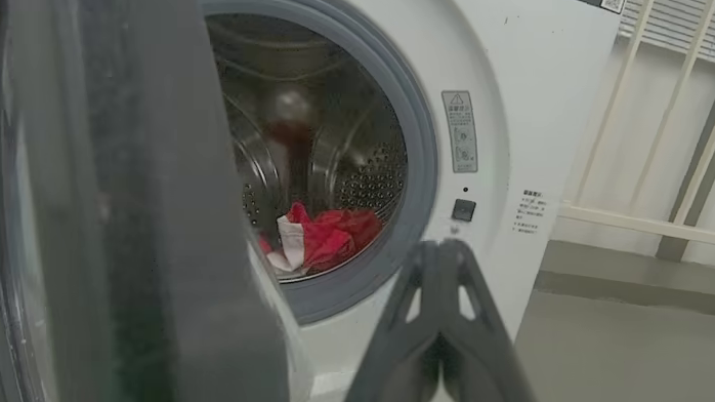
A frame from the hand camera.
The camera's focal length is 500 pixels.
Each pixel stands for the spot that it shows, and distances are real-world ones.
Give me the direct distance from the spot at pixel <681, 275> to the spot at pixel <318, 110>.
141 centimetres.
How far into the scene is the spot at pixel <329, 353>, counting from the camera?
53 centimetres.
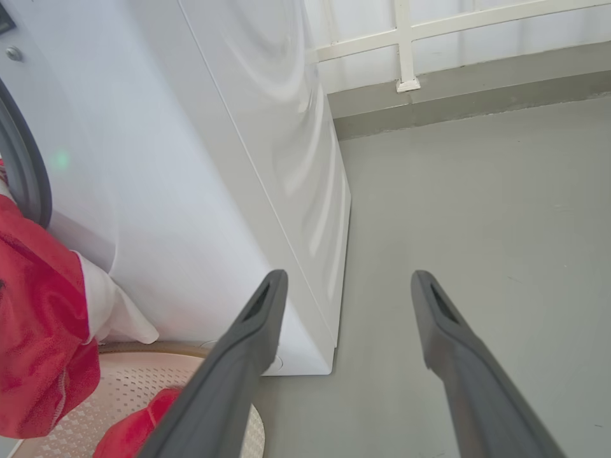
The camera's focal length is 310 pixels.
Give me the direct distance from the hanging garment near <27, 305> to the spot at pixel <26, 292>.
1 centimetre.
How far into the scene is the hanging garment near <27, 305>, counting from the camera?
27 centimetres.
